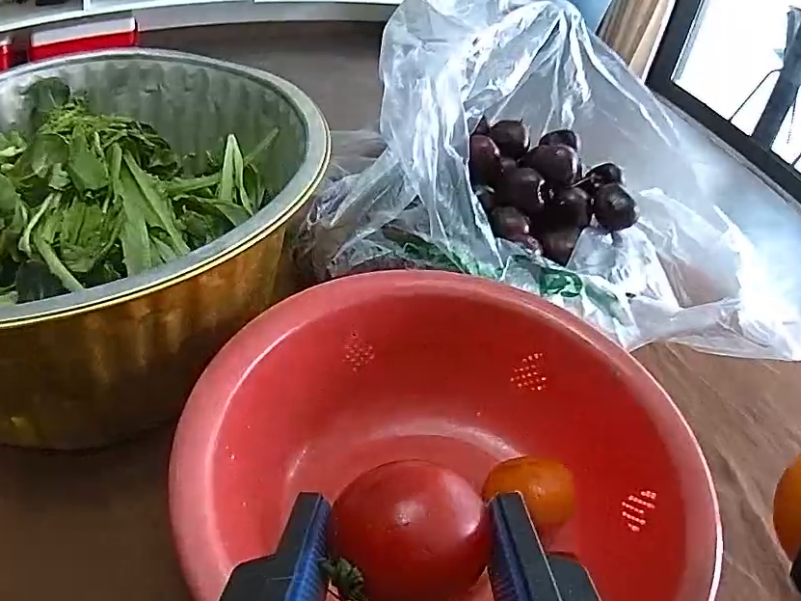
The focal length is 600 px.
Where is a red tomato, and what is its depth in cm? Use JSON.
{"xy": [413, 524], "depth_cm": 10.4}
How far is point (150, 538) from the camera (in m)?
0.212
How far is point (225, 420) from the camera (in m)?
0.196
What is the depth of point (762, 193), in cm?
189.4
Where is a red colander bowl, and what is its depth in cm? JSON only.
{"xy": [364, 371], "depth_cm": 26.1}
